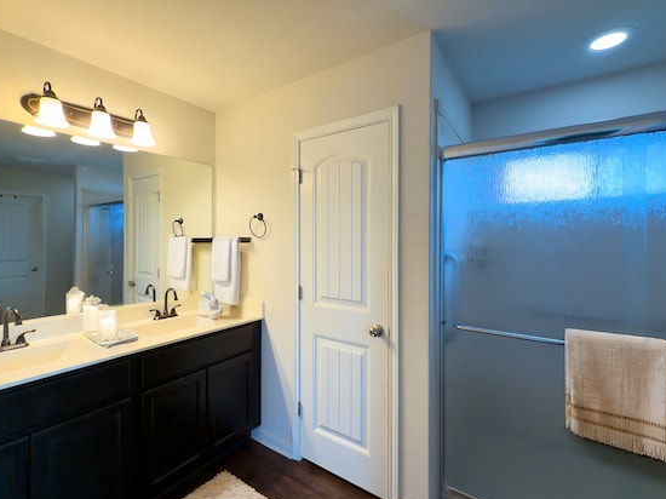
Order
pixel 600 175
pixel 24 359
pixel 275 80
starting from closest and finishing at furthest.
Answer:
1. pixel 600 175
2. pixel 24 359
3. pixel 275 80

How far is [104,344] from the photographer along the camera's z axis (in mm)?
1600

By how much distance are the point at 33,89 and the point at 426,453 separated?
9.15ft

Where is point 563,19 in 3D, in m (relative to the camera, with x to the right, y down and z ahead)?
(1.09, -1.09, 1.42)

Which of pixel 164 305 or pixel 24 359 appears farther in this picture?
pixel 164 305

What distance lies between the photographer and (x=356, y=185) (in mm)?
1751

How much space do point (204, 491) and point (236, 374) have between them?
620 millimetres

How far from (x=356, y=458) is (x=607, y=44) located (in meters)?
2.67

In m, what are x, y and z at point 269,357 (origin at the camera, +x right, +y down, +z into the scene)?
(-0.46, 0.77, 2.19)

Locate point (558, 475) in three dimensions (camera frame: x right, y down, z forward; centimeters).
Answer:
(101, 101, 139)

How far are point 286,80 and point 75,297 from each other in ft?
6.16

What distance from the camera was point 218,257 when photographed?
7.36 feet

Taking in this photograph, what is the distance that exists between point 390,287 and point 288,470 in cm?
136

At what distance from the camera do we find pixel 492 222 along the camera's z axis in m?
1.50

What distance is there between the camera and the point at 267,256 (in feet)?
7.13

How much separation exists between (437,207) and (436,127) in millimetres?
410

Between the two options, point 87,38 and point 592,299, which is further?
point 87,38

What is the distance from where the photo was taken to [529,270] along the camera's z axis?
1.42 m

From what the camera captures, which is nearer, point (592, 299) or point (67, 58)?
point (592, 299)

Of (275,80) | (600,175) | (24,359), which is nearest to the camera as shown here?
(600,175)

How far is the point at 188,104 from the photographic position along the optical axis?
2.30m

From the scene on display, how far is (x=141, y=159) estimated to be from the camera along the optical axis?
81.4 inches

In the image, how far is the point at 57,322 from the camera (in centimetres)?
173
